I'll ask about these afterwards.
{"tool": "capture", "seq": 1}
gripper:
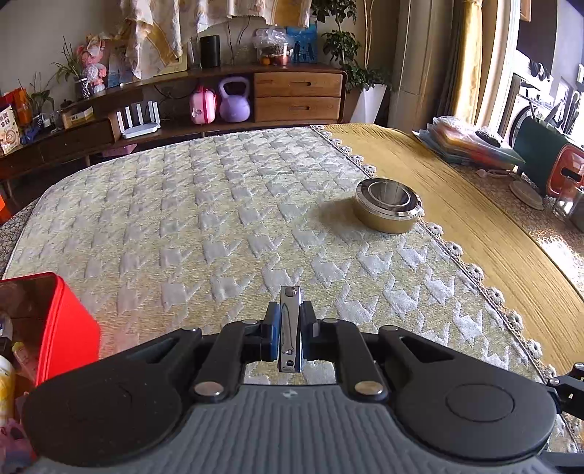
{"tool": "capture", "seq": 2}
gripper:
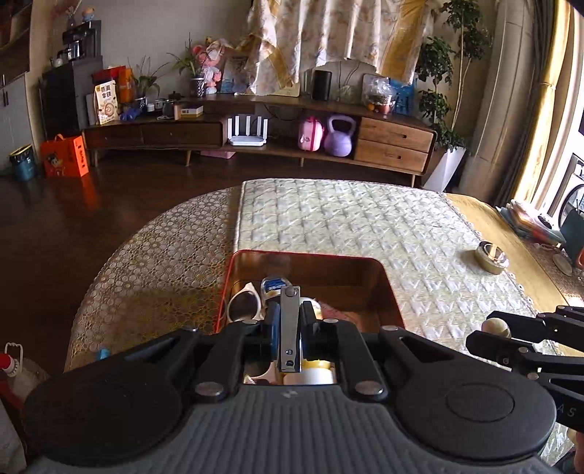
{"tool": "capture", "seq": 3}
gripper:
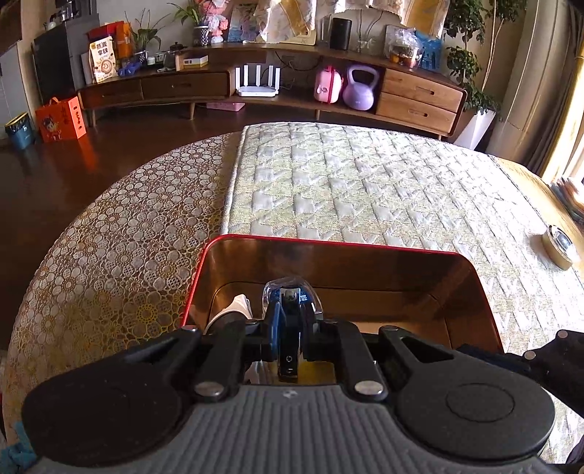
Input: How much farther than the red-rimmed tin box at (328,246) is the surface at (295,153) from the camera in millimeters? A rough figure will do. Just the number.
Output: 173
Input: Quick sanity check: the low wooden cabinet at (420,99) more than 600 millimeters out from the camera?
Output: yes
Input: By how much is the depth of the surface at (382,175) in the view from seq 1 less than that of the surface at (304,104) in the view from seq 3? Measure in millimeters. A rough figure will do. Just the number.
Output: 1031
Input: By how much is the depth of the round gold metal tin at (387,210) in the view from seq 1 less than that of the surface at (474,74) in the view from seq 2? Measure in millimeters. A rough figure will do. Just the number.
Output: 1029
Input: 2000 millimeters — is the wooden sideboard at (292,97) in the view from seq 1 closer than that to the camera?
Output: yes
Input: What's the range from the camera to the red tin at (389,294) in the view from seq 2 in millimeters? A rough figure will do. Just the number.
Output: 290
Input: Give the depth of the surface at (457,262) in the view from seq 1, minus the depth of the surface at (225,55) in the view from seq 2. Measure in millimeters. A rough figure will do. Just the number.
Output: -1269
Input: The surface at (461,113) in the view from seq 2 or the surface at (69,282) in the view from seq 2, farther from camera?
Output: surface at (461,113) in the view from seq 2
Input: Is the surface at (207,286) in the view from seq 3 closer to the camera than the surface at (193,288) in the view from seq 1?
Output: yes
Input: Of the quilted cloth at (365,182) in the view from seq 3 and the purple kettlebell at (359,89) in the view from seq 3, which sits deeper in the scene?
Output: purple kettlebell
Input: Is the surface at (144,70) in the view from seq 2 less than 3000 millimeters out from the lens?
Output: yes
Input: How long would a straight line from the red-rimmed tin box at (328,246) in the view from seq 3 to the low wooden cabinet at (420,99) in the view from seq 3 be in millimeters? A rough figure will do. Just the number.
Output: 1537
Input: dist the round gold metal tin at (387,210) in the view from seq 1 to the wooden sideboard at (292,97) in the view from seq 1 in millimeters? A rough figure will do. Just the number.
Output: 1343
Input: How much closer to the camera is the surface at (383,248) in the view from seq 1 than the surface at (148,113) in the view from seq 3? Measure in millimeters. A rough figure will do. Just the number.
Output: 1318
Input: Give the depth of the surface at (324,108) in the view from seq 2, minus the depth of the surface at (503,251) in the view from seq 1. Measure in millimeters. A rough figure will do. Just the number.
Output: 1247
